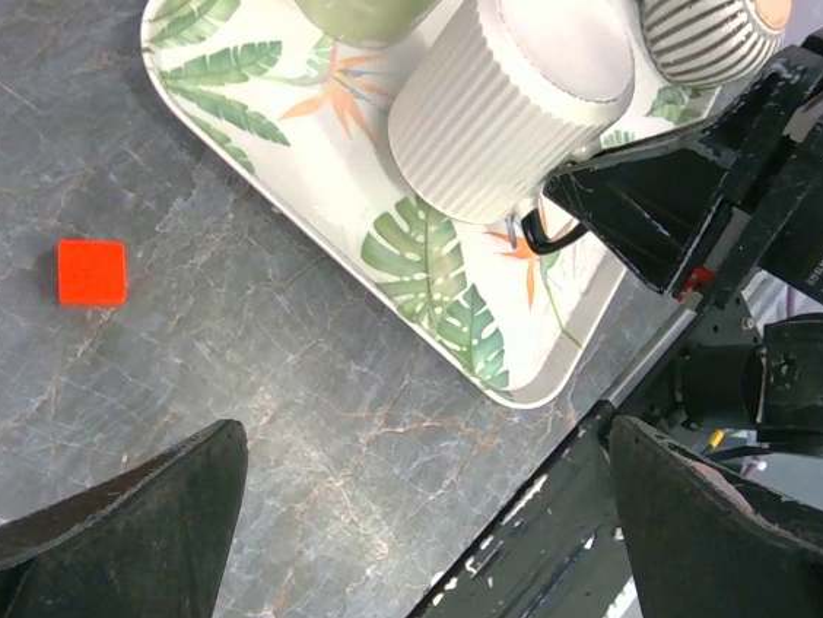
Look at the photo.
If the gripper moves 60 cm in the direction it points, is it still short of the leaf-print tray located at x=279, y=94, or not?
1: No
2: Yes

1

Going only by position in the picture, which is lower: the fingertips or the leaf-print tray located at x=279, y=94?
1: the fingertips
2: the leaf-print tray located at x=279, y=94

1

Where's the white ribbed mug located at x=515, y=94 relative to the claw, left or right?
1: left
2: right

2

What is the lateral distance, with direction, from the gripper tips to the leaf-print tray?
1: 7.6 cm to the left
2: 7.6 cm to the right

1

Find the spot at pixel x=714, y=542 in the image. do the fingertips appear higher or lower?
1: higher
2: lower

1

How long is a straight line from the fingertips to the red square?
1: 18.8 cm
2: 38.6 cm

1

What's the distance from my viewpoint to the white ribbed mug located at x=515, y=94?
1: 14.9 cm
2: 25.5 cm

2

